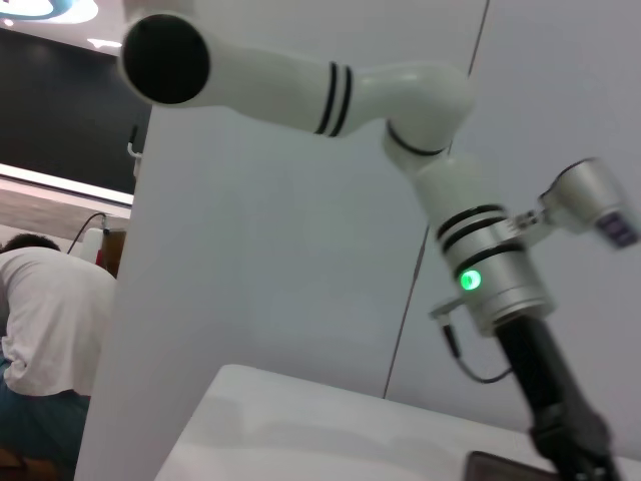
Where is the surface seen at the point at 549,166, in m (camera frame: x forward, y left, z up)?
(0.751, -0.273, 0.092)

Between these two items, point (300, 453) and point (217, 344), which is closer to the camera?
point (300, 453)

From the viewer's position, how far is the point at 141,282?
0.763m

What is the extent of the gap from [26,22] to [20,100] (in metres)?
0.626

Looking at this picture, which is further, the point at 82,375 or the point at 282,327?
the point at 82,375

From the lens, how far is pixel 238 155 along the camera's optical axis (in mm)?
743

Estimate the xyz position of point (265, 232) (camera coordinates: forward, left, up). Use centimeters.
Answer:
(75.6, 7.7, 1.1)

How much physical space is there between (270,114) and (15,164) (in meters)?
5.386

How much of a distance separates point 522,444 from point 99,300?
1085 mm

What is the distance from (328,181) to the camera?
2.454 feet

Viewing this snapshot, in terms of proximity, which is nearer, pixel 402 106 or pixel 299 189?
pixel 402 106

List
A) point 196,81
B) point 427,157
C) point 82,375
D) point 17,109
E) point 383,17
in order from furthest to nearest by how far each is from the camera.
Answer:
point 17,109 > point 82,375 > point 383,17 > point 427,157 > point 196,81

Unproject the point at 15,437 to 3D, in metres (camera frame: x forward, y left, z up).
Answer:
(1.263, 0.643, -0.404)

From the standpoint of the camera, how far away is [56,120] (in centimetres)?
509.9

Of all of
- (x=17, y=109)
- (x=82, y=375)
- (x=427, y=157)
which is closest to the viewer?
(x=427, y=157)

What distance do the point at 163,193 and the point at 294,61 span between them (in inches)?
14.25

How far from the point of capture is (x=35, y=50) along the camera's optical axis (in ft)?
16.474

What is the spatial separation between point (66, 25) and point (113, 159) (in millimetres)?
1103

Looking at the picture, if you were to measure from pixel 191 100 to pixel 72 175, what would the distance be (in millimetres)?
5193

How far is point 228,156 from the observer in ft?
2.439

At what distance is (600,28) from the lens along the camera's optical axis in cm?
73.2

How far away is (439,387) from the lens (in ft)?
2.573

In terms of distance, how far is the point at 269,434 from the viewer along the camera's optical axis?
0.568 metres
